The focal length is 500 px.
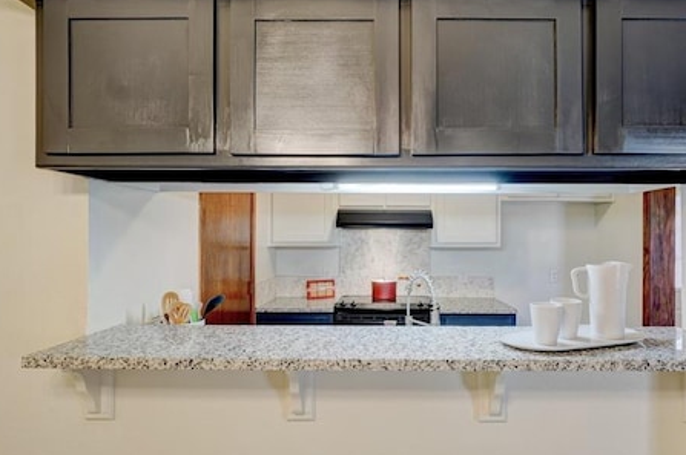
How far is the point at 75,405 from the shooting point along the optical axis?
5.23ft

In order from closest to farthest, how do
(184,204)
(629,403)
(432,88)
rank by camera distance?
(432,88) → (629,403) → (184,204)

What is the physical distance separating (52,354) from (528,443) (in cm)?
136

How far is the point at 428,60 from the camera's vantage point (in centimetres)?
124

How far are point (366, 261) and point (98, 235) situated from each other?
115 inches

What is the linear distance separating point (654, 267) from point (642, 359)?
291 cm

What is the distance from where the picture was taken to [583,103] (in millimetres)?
1211

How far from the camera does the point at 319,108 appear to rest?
1279 mm

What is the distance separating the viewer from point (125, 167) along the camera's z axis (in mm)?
1321

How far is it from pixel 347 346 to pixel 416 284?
3018mm

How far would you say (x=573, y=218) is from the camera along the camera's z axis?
4368 mm

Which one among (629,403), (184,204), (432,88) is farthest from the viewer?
(184,204)

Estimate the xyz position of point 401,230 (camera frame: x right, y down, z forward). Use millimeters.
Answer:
(517, 27, 4315)

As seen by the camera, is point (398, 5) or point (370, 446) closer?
point (398, 5)

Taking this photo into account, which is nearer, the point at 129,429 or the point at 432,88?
the point at 432,88

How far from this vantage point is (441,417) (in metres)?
1.52

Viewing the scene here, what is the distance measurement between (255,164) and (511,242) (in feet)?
11.5

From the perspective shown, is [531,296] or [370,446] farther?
[531,296]

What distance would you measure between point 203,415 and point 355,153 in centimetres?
96

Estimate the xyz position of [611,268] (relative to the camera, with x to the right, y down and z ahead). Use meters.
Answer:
(0.71, 0.11, 1.26)

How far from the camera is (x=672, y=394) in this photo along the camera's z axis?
146 cm

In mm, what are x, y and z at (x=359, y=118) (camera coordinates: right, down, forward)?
(46, -275, 1270)

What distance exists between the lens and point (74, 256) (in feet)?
5.09
